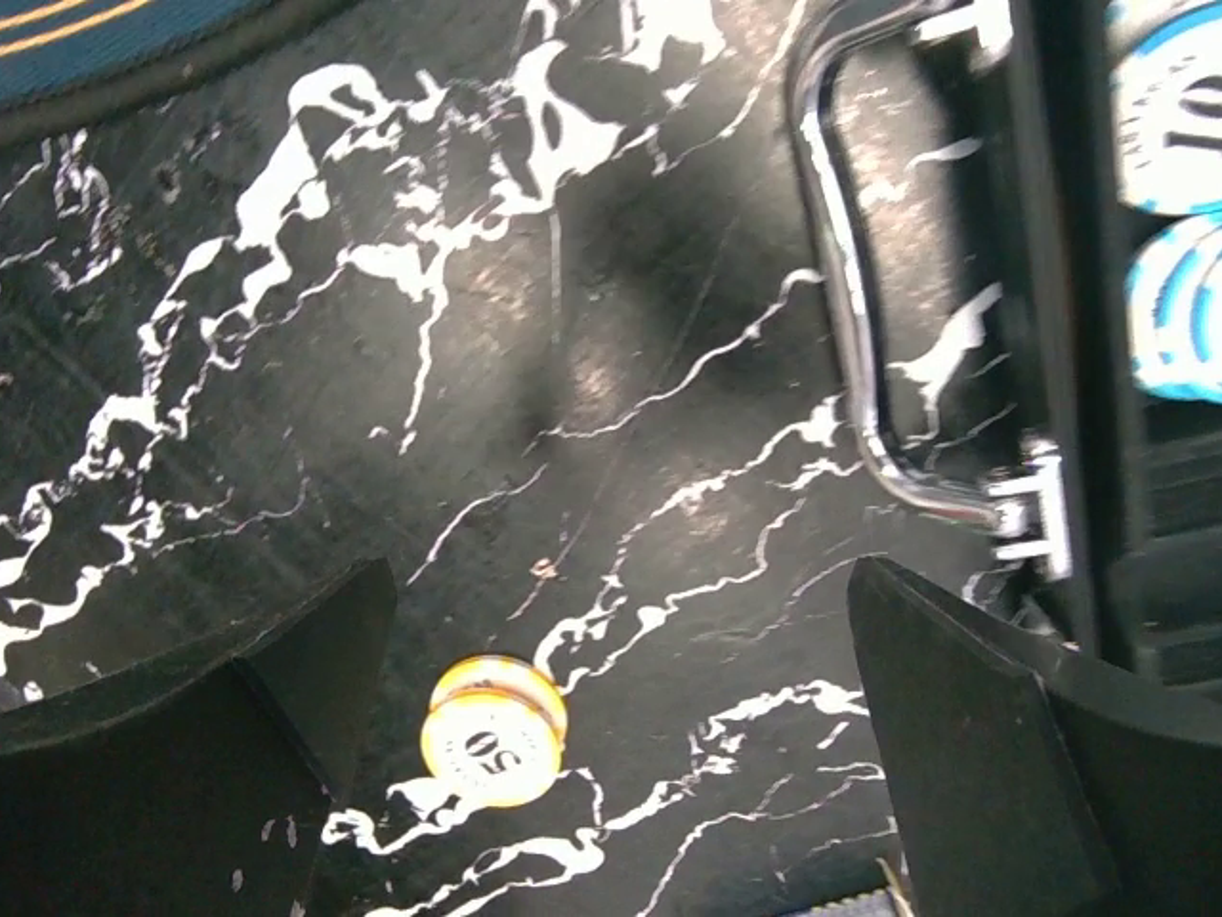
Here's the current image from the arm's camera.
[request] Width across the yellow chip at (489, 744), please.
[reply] 40 mm
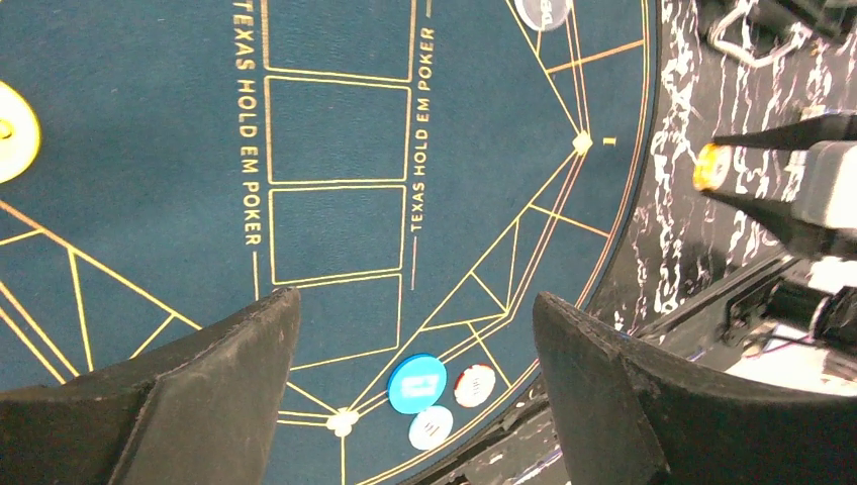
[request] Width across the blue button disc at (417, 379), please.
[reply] 51 mm
